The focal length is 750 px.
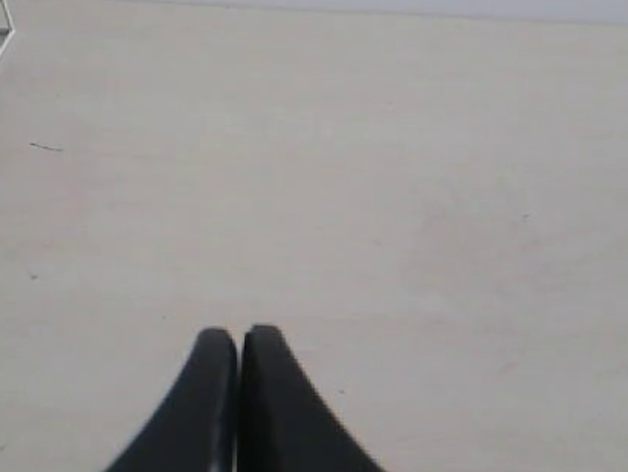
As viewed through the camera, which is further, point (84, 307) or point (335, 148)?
point (335, 148)

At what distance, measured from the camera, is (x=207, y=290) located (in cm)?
37.6

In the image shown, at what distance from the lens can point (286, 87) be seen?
54.5cm

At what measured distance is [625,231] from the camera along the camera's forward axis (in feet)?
1.498

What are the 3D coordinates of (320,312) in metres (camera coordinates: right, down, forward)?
(0.003, 0.037, 0.375)

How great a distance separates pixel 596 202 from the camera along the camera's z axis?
475 mm

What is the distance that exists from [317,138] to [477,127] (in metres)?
0.116

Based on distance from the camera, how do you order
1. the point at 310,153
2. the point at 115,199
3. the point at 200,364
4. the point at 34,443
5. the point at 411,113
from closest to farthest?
the point at 200,364, the point at 34,443, the point at 115,199, the point at 310,153, the point at 411,113

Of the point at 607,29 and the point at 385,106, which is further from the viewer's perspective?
the point at 607,29

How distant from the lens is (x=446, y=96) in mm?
560

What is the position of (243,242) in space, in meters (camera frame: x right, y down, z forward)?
(-0.038, 0.003, 0.408)

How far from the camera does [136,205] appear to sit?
42.1cm

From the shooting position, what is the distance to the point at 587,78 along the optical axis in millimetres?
607

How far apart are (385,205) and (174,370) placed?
0.563ft

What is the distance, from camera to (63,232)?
0.396 meters

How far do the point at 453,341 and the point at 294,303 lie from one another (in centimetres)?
7.7

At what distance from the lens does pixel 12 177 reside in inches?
16.80

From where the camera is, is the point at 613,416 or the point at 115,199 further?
the point at 115,199

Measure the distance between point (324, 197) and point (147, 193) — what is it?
104mm

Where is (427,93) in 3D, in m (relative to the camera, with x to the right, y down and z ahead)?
(0.083, -0.105, 0.561)

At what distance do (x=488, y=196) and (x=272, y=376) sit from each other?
38.7cm

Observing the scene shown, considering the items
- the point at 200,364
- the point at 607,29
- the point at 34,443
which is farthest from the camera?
the point at 607,29

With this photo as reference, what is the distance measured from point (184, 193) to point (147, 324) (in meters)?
0.104
